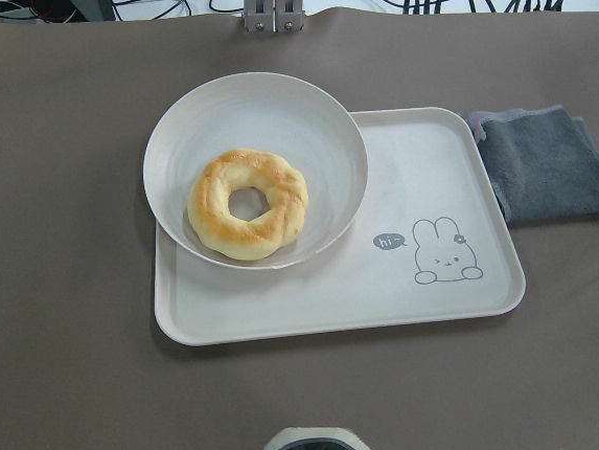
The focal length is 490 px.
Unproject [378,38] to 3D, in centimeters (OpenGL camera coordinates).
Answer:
(9.1, 21.4, -56.5)

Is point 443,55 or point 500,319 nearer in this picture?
point 500,319

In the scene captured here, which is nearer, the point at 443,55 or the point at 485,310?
the point at 485,310

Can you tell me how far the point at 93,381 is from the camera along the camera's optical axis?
362 millimetres

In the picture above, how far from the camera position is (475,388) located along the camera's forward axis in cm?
37.4

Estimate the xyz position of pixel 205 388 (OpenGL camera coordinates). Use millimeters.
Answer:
(-71, -124, -363)

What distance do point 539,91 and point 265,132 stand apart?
30.4 cm

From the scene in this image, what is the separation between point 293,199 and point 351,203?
57 mm

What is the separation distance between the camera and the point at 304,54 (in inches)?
21.50

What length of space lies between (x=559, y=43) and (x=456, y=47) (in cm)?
12.4

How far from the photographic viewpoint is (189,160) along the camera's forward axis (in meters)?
0.46

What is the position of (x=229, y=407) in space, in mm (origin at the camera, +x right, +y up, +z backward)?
(-52, -136, -358)

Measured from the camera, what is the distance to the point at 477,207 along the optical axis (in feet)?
1.49

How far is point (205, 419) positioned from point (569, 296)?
315 mm

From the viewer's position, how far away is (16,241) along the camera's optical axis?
417 millimetres

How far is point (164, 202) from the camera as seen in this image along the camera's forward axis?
426 millimetres

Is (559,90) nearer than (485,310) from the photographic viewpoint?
No

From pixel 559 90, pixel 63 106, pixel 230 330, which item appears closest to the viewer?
pixel 230 330

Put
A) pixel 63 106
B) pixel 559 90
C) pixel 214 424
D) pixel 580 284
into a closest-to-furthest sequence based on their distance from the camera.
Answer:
1. pixel 214 424
2. pixel 580 284
3. pixel 63 106
4. pixel 559 90

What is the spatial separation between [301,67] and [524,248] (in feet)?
0.96

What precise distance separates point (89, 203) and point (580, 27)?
58.8 cm

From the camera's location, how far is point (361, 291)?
40.8 centimetres

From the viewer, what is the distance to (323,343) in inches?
15.18
